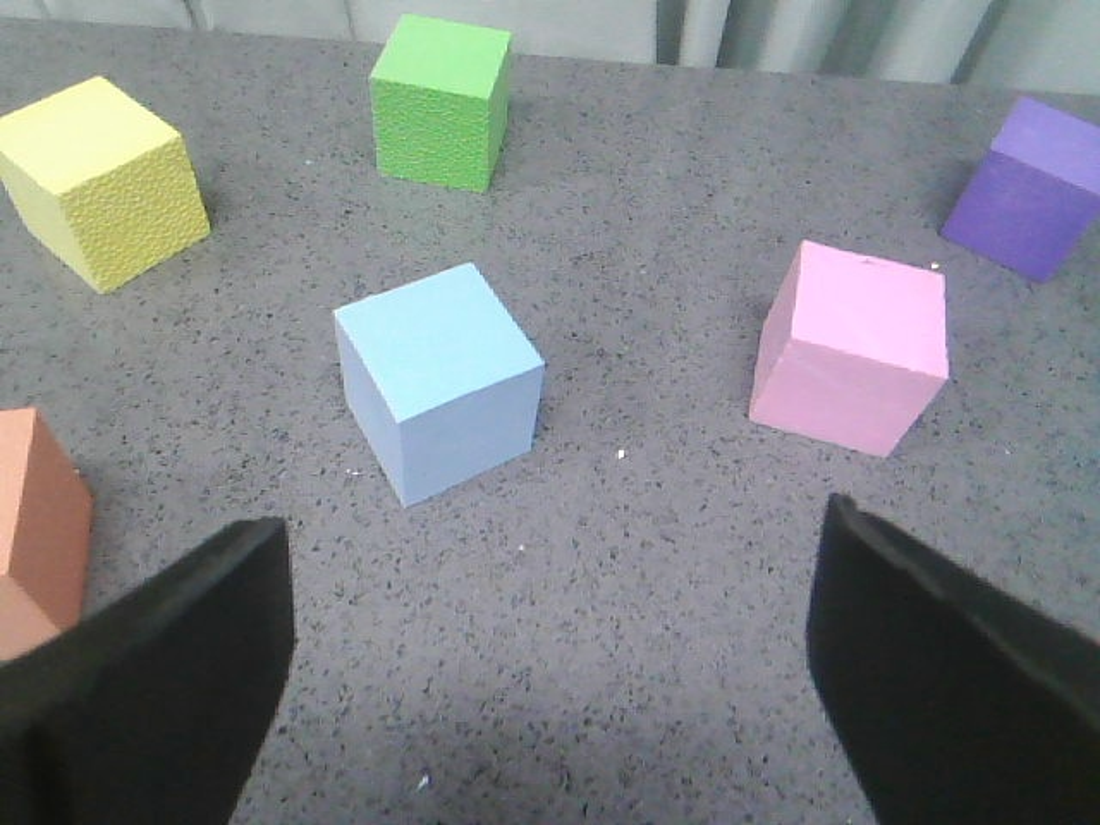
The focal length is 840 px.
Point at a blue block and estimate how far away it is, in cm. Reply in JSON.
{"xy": [440, 370], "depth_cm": 30.7}
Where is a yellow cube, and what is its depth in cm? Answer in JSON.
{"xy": [97, 172], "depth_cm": 35.4}
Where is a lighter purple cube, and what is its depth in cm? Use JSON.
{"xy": [1028, 201], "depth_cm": 43.4}
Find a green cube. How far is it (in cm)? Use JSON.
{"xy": [440, 69], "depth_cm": 42.4}
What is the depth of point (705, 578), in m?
0.333
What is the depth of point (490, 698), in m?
0.297
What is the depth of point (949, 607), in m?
0.081
